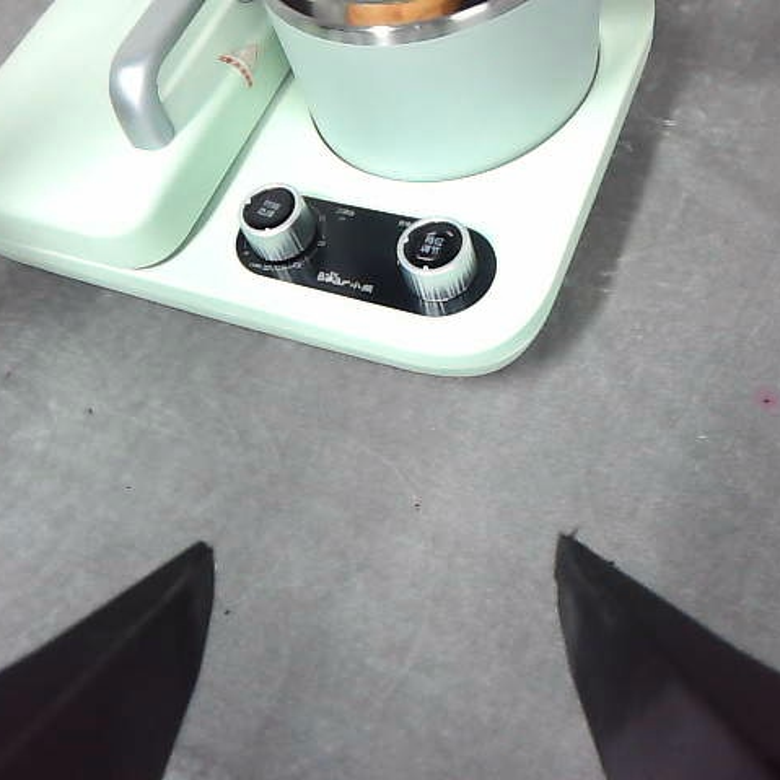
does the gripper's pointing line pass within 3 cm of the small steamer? No
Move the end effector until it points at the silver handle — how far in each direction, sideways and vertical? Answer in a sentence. Translate 11.0 cm to the left and 8.5 cm up.
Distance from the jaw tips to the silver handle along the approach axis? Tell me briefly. About 27.5 cm along the axis.
